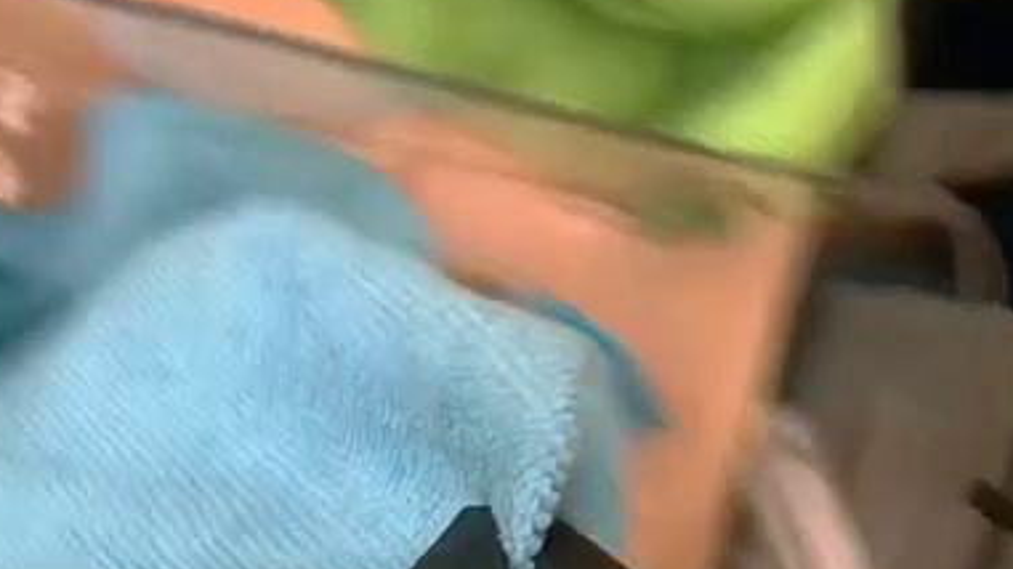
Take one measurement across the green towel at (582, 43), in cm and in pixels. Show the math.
True size ≈ 13.9 cm
Edge pixels: (370, 43), (894, 43)
Size in the image = 894 − 370 = 524 px
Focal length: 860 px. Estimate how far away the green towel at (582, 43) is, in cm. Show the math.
Depth = focal length × true size ÷ size in the image = 860 × 13.9 ÷ 524 = 22.8 cm
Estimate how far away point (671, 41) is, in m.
0.225
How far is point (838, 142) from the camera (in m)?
0.223
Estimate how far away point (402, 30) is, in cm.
23.5
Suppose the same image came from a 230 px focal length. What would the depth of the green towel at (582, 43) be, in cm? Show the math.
Depth = focal length × true size ÷ size in the image = 230 × 13.9 ÷ 524 = 6.1 cm
